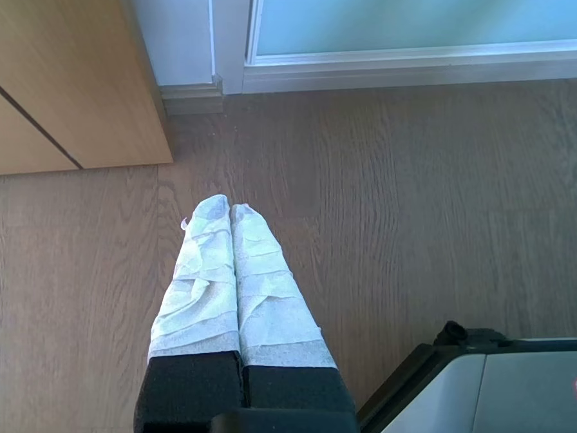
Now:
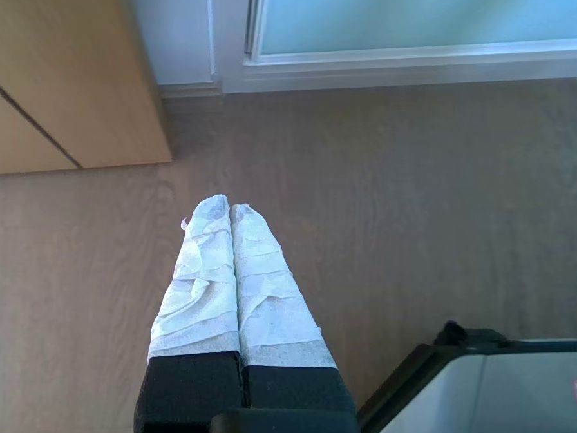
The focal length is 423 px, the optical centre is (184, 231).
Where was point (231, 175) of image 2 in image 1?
[232, 175]
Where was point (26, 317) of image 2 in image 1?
[27, 318]
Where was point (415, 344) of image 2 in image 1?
[415, 344]
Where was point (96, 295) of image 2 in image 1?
[97, 295]
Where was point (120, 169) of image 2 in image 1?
[121, 170]
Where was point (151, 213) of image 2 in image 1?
[152, 214]
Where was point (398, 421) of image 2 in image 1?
[399, 421]
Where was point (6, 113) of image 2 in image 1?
[7, 113]
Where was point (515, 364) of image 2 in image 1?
[516, 363]
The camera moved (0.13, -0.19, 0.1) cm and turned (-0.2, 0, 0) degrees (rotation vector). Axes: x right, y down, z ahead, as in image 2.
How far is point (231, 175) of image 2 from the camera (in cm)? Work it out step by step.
Same point in image 1: (232, 175)
Lens distortion: small
With the camera's turn undone = (232, 175) rotated by (0.2, 0, 0) degrees = (232, 173)
Shift in y = 173 - 175 = -2 px, too small to triangulate
Depth by eye: about 71.8 cm
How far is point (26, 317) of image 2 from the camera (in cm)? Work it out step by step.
Same point in image 1: (27, 318)
Lens distortion: small
With the camera's turn undone = (27, 318) rotated by (0.2, 0, 0) degrees = (27, 316)
Shift in x = 27 - 26 = 1 px, too small to triangulate
Depth by eye: about 68.8 cm
